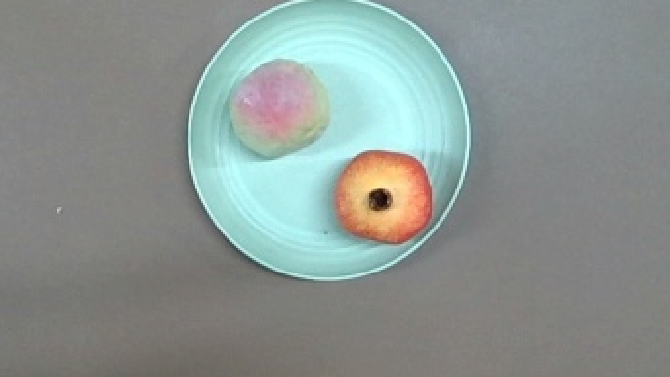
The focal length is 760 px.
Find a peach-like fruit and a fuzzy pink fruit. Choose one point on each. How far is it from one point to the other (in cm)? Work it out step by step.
Peach-like fruit: pixel (385, 186), depth ≈ 55.7 cm
Fuzzy pink fruit: pixel (280, 104), depth ≈ 55.8 cm
Gap in the image plane ≈ 9.8 cm
Depth gap = 55.8 − 55.7 = 0.1 cm
Distance = √(gap in the image plane² + depth gap²) = √(9.8² + 0.1²) = 9.8 cm
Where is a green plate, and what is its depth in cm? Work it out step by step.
Pixel: (397, 98)
Opposite edges: (188, 138), (469, 138)
Size in the image = 469 − 188 = 281 px
Actual size ≈ 22.6 cm
Depth = focal length × actual size / size in the image = 760 × 22.6 / 281 = 61.1 cm
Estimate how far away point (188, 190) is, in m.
0.64
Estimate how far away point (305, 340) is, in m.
0.65
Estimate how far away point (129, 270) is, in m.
0.65
